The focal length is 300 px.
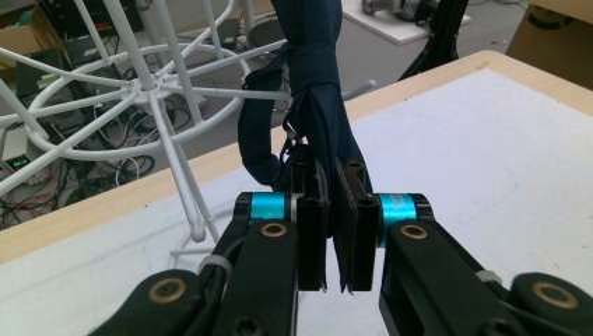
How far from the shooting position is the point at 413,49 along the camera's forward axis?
199.5 cm

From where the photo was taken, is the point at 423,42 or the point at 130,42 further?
the point at 423,42

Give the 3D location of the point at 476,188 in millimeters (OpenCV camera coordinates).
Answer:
(209, 23, 352)

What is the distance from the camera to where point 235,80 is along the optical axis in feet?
5.962

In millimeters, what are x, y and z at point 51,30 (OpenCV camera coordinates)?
(-1584, -890, 1943)

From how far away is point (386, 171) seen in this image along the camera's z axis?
1.230 ft

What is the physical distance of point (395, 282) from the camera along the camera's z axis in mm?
73

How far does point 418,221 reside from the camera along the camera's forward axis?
2.97 inches

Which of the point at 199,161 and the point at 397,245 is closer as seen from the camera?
the point at 397,245

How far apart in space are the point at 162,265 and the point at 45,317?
0.104 meters

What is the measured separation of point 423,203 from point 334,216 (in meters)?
0.027

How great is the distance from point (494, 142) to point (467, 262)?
0.415m

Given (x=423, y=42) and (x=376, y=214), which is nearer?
(x=376, y=214)

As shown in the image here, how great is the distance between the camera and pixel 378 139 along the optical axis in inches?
16.43

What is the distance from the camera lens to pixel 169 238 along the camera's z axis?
0.319 m

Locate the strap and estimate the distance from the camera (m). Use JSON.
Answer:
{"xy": [318, 105], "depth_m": 0.104}

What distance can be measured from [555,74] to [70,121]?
214.3 cm

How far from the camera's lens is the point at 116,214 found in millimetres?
365
